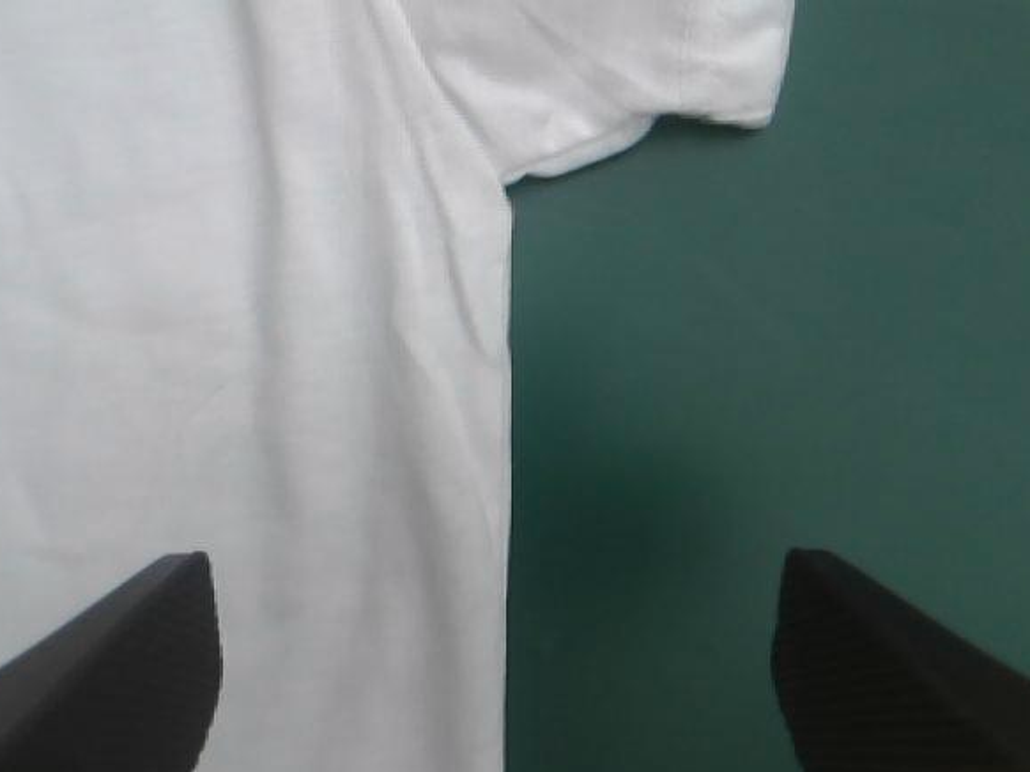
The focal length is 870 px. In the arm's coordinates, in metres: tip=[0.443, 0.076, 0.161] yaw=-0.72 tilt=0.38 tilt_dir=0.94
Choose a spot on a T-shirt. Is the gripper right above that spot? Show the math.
T-shirt: pixel (213, 222)
Going straight down, the gripper lands at: (496, 534)
Offset right in the image ≈ -0.065 m
Offset up in the image ≈ 0.068 m
Image right, in the arm's axes = (cos(yaw), sin(yaw)) = (cos(-0.72), sin(-0.72)) = (0.752, -0.659)
Image up, in the arm's axes = (-sin(yaw), cos(yaw)) = (0.659, 0.752)
Move = offset right × image right + offset up × image up = -0.065 × (0.752, -0.659) + 0.068 × (0.659, 0.752) = (-0.004, 0.094) m
Goal = tip + move = (0.443, 0.076) + (-0.004, 0.094) = (0.439, 0.170) m
Length of the move = √((-0.004)² + 0.094²) = 0.094 m
Lined up (within 0.02 m)? 0.094 ≥ 0.02, so no
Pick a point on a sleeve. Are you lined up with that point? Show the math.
Sleeve: pixel (560, 84)
Going straight down, the gripper lands at: (496, 534)
Offset right in the image ≈ 0.012 m
Offset up in the image ≈ 0.100 m
Image right, in the arm's axes = (cos(yaw), sin(yaw)) = (cos(-0.72), sin(-0.72)) = (0.752, -0.659)
Image up, in the arm's axes = (-sin(yaw), cos(yaw)) = (0.659, 0.752)
Move = offset right × image right + offset up × image up = 0.012 × (0.752, -0.659) + 0.100 × (0.659, 0.752) = (0.075, 0.067) m
Goal = tip + move = (0.443, 0.076) + (0.075, 0.067) = (0.518, 0.143) m
Length of the move = √(0.075² + 0.067²) = 0.101 m
Lined up (within 0.02 m)? 0.101 ≥ 0.02, so no
